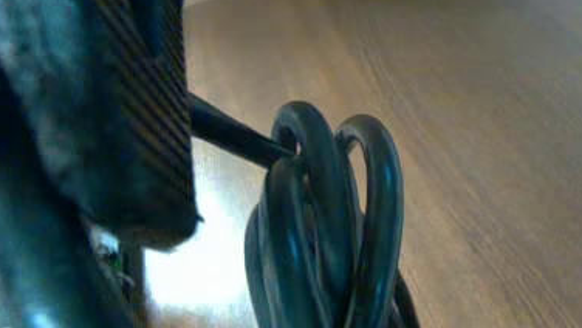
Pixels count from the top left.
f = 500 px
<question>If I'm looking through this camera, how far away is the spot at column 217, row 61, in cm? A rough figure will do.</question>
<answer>79 cm.</answer>
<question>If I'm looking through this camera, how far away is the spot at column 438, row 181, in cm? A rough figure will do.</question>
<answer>51 cm.</answer>
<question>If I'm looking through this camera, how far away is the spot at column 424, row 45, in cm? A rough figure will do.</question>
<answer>68 cm.</answer>
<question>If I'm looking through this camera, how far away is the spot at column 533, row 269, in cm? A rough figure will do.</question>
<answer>41 cm.</answer>
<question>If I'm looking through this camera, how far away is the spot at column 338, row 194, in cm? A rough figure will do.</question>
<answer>10 cm.</answer>
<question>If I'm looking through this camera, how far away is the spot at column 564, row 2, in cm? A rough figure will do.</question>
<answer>68 cm.</answer>
